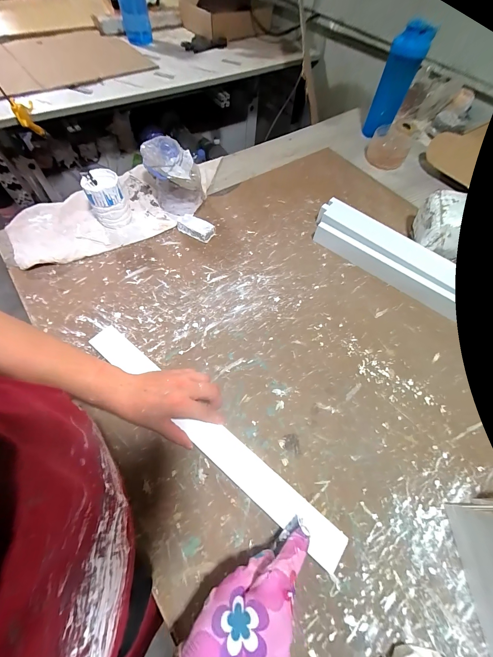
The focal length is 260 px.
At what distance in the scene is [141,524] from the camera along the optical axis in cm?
30.9

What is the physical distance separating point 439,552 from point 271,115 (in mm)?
2058

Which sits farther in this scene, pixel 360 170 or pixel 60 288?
pixel 360 170

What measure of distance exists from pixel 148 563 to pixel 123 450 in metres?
0.127

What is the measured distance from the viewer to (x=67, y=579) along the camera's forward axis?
0.571 feet

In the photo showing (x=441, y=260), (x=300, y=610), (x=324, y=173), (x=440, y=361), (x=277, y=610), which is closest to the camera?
(x=277, y=610)

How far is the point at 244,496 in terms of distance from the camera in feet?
1.083

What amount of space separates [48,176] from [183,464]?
160.4cm

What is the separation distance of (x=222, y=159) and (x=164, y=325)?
0.512 m

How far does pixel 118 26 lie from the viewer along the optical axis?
1.233 meters

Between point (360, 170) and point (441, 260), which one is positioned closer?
point (441, 260)

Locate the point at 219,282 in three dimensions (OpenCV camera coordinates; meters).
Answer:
(-0.052, -0.088, 0.494)

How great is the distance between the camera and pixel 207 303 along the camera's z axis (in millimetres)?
470

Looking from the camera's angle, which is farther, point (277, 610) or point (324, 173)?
point (324, 173)

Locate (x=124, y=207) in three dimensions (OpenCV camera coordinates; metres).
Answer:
(-0.248, -0.248, 0.527)

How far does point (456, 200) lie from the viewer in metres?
0.482

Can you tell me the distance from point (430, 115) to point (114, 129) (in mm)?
1510

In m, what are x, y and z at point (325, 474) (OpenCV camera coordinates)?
(0.105, 0.196, 0.348)

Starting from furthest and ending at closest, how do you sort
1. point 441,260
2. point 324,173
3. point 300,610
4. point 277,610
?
point 324,173, point 441,260, point 300,610, point 277,610

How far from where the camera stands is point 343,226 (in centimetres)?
53.4

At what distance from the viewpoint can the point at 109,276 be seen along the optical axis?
1.587 ft

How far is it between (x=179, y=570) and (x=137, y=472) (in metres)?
0.116

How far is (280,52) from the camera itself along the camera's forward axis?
3.966 ft
